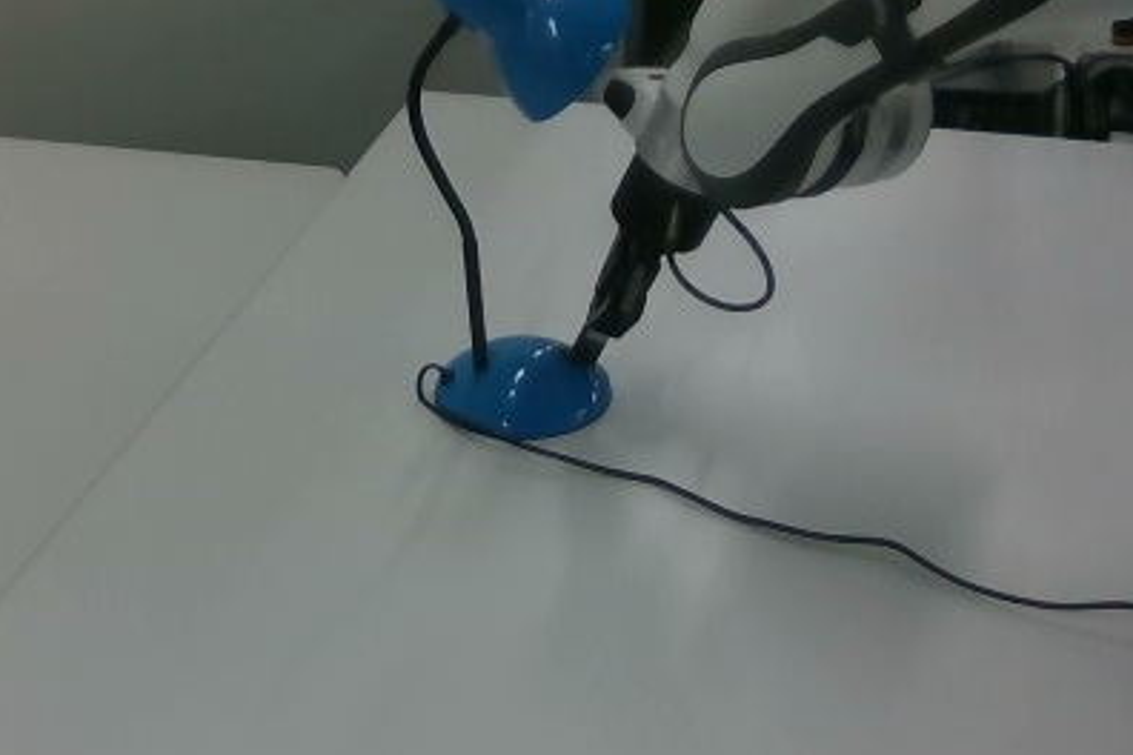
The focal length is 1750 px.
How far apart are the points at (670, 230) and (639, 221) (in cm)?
2.3
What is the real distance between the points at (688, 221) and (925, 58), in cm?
27.6
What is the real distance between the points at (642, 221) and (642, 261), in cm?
3.1
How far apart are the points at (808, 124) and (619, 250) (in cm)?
26.4
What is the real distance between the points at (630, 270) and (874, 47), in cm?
29.8
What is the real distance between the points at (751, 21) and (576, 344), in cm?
30.0
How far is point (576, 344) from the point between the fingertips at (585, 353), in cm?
1.6
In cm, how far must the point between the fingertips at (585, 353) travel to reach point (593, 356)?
1.8
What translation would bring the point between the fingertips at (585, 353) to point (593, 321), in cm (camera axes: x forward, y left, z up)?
-6.4, 0.4, 1.6
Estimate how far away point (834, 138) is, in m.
1.058
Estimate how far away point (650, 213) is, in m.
1.246
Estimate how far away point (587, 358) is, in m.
1.362
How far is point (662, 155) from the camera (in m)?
1.216
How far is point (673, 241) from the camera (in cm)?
125.6
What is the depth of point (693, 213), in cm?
124.1
